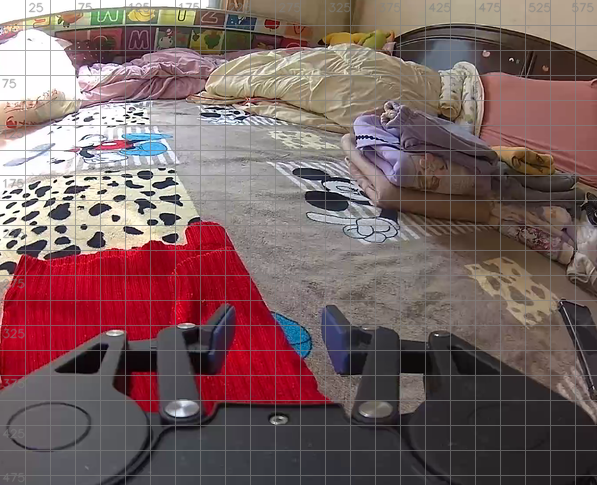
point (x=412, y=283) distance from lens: 35 centimeters
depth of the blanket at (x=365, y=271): 36 centimeters
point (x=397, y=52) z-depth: 139 centimeters
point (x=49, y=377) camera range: 6 centimeters
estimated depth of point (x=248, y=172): 54 centimeters
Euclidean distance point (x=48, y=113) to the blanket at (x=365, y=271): 95 centimeters
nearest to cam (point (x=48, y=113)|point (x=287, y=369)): point (x=287, y=369)
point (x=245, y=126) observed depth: 83 centimeters
